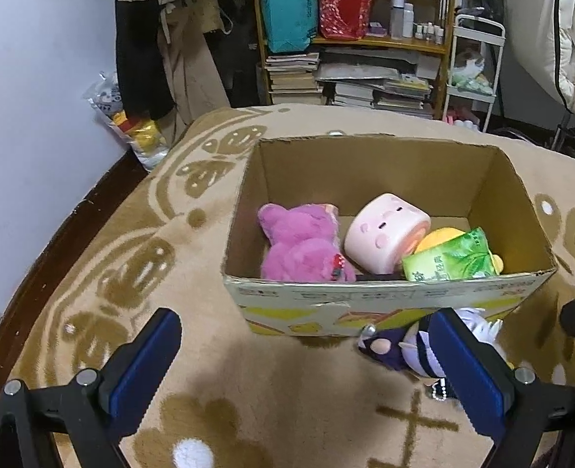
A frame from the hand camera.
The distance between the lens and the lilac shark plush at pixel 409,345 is 19 centimeters.
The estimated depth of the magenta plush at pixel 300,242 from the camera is 22 centimeters.
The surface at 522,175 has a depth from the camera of 38 centimeters.
